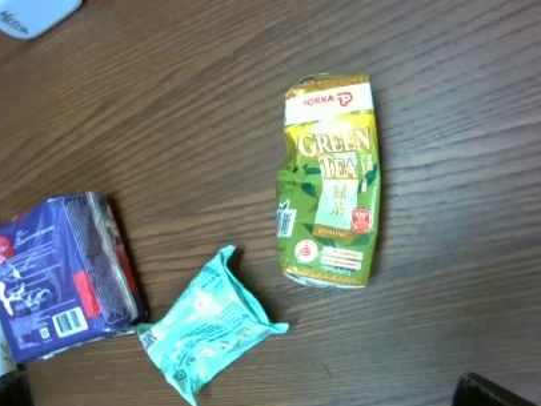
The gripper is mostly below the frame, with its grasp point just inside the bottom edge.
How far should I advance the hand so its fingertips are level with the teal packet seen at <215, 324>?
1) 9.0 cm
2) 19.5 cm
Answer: 2)
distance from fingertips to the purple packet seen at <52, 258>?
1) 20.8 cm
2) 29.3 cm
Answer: 2)
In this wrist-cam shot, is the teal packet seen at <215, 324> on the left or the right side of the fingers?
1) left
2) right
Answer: 1)
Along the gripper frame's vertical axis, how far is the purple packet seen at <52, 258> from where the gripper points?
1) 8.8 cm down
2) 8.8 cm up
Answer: 1)
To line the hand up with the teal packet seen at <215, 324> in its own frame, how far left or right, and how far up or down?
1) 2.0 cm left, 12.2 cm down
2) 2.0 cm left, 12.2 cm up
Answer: 1)
